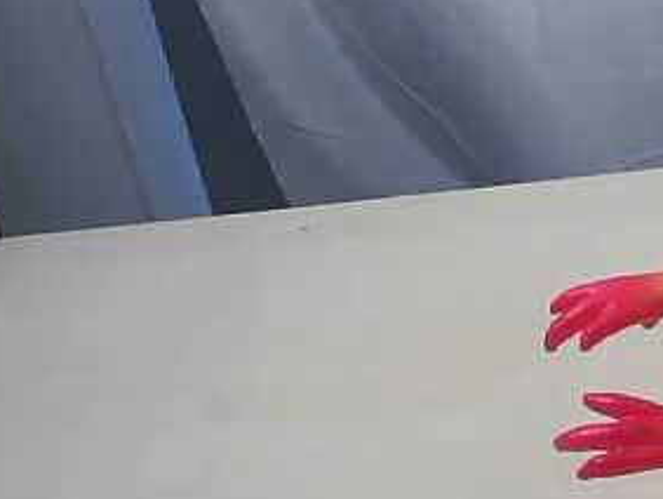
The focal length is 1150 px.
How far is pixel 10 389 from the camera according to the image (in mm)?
588

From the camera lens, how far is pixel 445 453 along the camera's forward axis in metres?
0.464

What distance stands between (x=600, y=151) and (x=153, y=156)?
0.458m

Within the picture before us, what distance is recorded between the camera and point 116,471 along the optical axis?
504 millimetres

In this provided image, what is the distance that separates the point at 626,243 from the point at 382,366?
0.156 metres

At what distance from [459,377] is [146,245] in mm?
273

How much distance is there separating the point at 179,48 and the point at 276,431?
580 millimetres

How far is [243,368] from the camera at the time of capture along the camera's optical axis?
0.561 metres

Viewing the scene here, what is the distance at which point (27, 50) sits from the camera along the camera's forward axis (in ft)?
3.659

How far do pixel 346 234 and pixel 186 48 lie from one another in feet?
1.293

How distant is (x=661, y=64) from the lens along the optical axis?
2.658 feet

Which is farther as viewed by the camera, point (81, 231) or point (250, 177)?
point (250, 177)

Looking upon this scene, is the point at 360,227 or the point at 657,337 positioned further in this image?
the point at 360,227

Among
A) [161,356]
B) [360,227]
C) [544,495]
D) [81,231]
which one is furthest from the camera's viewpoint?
[81,231]

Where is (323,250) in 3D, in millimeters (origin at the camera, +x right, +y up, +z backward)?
(-5, -1, -664)

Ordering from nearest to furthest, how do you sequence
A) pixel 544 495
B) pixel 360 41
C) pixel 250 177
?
pixel 544 495 → pixel 360 41 → pixel 250 177

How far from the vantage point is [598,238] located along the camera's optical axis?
0.611 metres

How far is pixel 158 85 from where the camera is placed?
1091 mm

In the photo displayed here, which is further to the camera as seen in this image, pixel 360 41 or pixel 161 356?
pixel 360 41

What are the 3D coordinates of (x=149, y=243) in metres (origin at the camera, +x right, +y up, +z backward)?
(-0.110, 0.003, -0.724)

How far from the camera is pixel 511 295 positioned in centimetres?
57.4

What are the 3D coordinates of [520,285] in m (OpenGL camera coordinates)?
(0.096, -0.018, -0.580)

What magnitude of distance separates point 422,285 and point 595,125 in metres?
0.319
